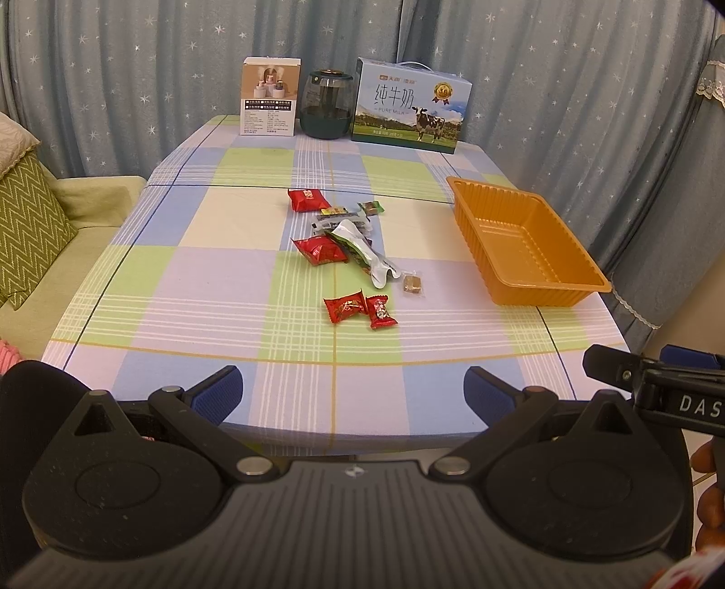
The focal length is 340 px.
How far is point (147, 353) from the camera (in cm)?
30.9
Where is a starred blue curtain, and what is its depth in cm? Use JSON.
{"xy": [136, 59], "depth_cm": 68.8}
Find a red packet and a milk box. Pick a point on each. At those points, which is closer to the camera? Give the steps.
Red packet: pixel (321, 250), depth ≈ 42.3 cm
Milk box: pixel (410, 107), depth ≈ 73.2 cm
Comparison: 42.3 < 73.2
Closer to the camera: red packet
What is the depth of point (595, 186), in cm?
107.3
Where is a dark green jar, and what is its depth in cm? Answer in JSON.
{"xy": [326, 104], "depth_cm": 71.7}
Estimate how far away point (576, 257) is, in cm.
47.1
